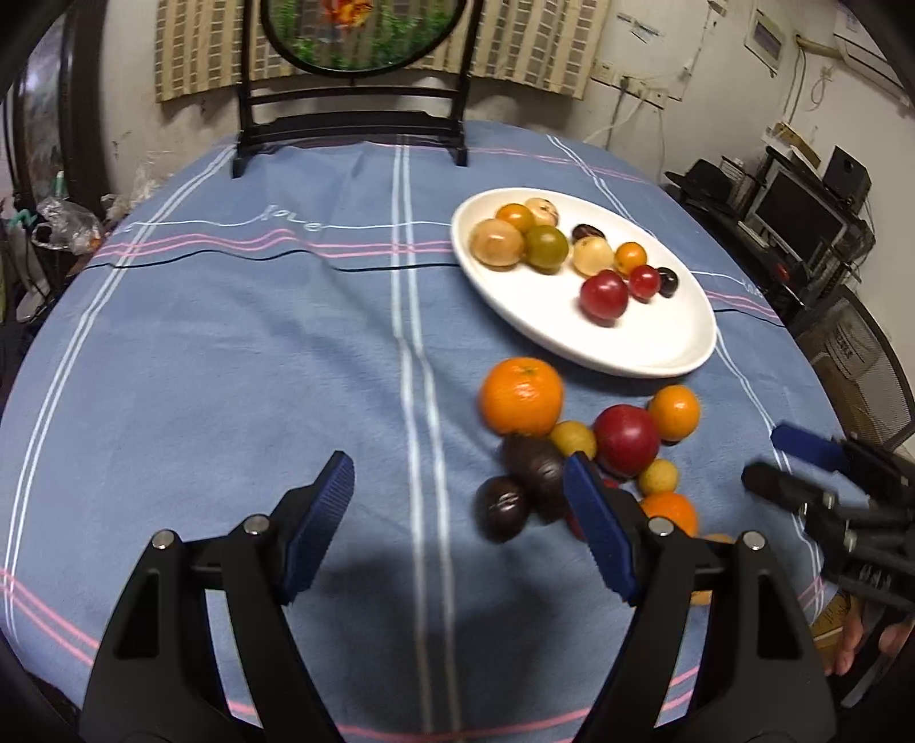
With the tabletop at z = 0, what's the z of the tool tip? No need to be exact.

Around 0.05 metres.

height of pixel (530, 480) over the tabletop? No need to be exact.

Around 0.03 metres.

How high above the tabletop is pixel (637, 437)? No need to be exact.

Around 0.03 metres.

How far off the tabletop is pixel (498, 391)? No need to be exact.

Around 0.03 metres.

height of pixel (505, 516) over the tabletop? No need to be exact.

Around 0.02 metres.

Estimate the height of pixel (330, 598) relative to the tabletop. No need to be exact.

Around 0.00 metres.

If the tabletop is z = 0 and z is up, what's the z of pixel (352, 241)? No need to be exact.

Around 0.00 metres.

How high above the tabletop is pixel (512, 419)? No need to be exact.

Around 0.02 metres.

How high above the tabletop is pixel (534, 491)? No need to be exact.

Around 0.03 metres.

